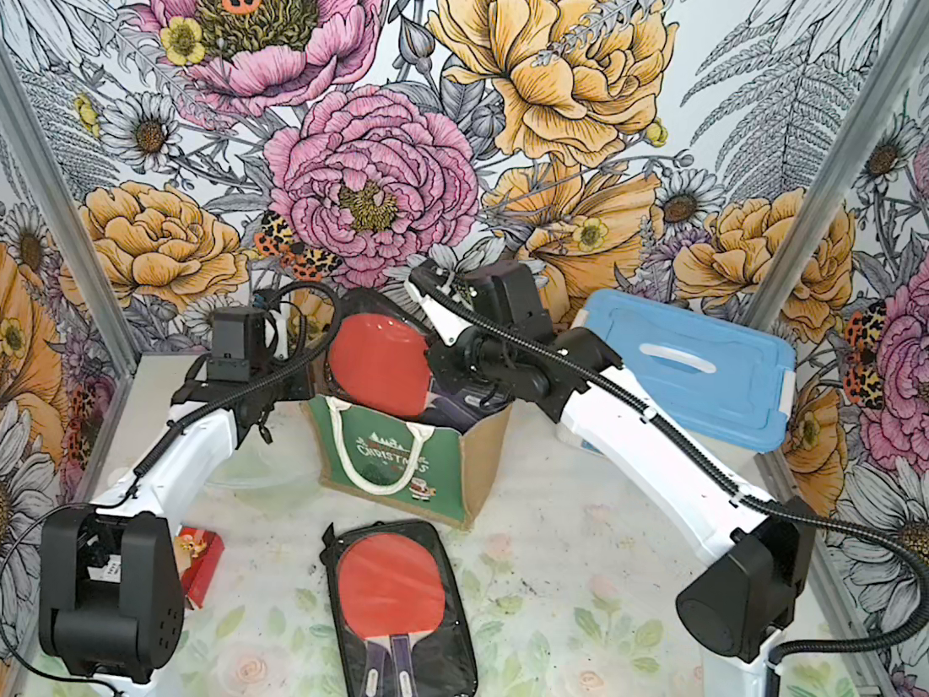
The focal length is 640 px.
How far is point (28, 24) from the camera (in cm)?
83.4
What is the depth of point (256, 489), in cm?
104.3
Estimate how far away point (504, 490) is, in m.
1.046
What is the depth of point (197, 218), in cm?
106.1
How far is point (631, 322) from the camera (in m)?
1.049
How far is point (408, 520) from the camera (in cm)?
100.6
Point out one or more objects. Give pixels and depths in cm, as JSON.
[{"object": "green burlap Christmas canvas bag", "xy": [423, 468], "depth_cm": 94.0}, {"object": "blue lid plastic storage box", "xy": [736, 386], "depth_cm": 95.0}, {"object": "red snack packet", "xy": [198, 552], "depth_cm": 92.8}]
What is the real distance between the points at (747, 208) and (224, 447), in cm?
91.4
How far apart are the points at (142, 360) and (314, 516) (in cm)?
51.1
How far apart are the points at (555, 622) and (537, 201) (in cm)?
65.3
